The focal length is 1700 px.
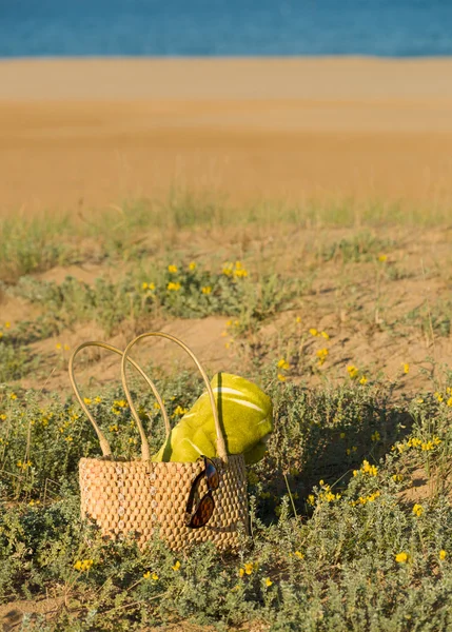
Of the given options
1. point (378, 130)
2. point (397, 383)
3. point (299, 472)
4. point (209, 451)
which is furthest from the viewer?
point (378, 130)

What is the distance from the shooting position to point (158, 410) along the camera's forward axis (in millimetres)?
7992

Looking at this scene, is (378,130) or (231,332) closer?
(231,332)

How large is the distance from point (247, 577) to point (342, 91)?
65.5m

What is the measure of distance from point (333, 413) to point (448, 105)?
51.2 m

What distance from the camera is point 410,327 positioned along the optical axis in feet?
32.8

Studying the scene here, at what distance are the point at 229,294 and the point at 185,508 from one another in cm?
507

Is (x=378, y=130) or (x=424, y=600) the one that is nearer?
(x=424, y=600)

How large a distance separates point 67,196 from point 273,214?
526 inches

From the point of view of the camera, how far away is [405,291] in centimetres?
1116

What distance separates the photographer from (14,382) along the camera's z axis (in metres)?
9.85

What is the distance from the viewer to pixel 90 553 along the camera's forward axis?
587 centimetres

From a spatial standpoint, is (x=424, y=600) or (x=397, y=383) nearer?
(x=424, y=600)

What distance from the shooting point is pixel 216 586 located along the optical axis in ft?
18.0

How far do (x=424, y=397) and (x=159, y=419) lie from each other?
124cm

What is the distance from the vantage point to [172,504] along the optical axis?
5918 mm

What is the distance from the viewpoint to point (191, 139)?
137ft

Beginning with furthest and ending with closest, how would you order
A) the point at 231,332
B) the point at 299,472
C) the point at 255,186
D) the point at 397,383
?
the point at 255,186 > the point at 231,332 > the point at 397,383 > the point at 299,472

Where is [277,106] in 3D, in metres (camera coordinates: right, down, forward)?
(1.79, -7.26, 58.94)

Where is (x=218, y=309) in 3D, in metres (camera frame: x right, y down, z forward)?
(-0.05, -0.04, 11.03)

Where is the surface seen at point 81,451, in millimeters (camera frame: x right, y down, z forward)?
(-659, 618, 7742)

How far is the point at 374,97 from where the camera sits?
65187mm

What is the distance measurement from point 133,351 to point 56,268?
2.99 m
